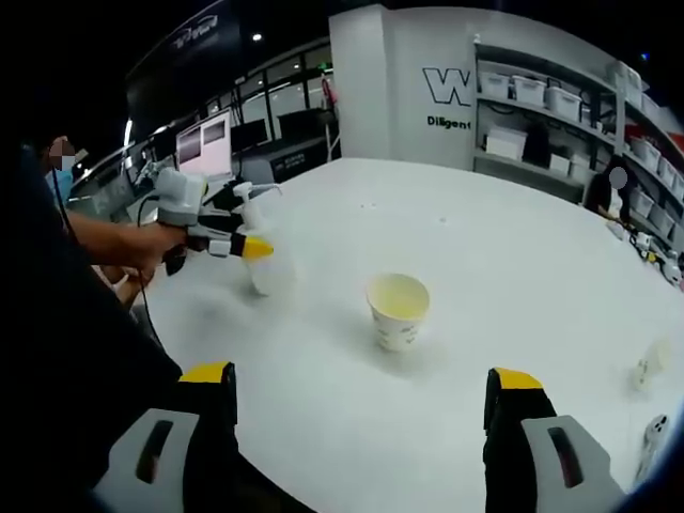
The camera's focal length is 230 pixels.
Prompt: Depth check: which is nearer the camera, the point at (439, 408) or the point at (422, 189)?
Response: the point at (439, 408)

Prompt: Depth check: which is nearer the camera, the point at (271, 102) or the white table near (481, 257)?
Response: the white table near (481, 257)

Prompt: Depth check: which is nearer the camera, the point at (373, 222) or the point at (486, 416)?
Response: the point at (486, 416)

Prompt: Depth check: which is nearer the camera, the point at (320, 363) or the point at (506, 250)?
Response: the point at (320, 363)

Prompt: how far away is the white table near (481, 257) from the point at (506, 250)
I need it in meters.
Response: 0.085 m

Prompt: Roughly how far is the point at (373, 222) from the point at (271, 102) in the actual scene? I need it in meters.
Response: 4.035 m

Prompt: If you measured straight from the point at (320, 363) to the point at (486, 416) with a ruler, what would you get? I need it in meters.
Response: 0.238 m

